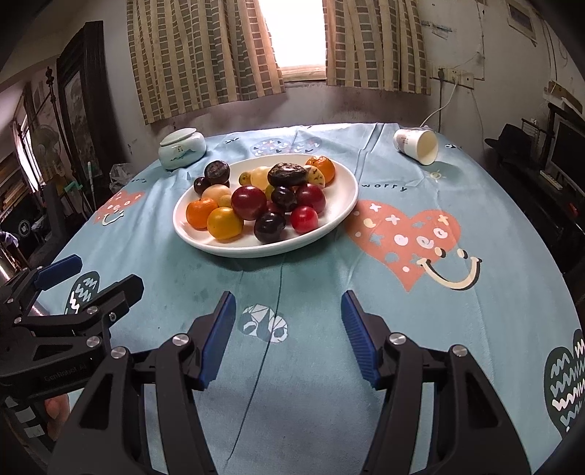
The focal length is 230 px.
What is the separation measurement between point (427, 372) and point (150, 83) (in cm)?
153.9

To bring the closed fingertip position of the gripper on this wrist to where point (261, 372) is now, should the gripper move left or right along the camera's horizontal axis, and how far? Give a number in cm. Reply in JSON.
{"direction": "left", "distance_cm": 2.3}

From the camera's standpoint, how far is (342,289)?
19.7 cm

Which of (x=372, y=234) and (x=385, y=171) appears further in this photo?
(x=385, y=171)

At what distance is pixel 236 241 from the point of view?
0.850 ft

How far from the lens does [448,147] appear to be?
1.350 feet

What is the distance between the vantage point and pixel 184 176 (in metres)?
0.46

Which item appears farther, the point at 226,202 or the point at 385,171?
the point at 385,171

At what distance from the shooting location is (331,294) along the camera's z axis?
19.6 centimetres

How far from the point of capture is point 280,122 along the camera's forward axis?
1050mm

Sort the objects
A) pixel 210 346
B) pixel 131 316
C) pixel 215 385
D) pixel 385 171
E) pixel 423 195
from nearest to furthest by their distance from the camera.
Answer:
pixel 210 346
pixel 215 385
pixel 131 316
pixel 423 195
pixel 385 171

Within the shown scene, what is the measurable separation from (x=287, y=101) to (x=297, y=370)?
113.0 centimetres

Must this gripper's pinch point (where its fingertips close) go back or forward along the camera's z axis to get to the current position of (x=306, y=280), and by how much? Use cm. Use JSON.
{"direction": "forward", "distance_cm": 8.3}

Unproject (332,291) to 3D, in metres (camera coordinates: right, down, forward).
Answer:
(0.039, 0.048, 0.198)

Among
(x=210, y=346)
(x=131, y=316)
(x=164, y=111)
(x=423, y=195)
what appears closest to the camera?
(x=210, y=346)

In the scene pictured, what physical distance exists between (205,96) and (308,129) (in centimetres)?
67.3

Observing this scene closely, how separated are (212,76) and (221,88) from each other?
88 millimetres

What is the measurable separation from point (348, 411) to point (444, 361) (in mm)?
93

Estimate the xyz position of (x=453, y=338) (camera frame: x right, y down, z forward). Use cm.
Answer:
(13.7, 8.4, 13.8)

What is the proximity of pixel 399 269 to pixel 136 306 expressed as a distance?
0.29m

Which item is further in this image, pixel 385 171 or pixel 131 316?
pixel 385 171

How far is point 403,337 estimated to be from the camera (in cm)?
7.4

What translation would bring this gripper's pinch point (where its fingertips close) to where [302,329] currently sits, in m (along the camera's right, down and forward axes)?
(0.009, 0.039, 0.047)

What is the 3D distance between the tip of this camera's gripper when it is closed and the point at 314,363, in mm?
66

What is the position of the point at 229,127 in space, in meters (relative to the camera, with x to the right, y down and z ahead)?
(-0.333, -0.614, 1.106)

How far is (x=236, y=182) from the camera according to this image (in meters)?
0.38

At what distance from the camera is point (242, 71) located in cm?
80.4
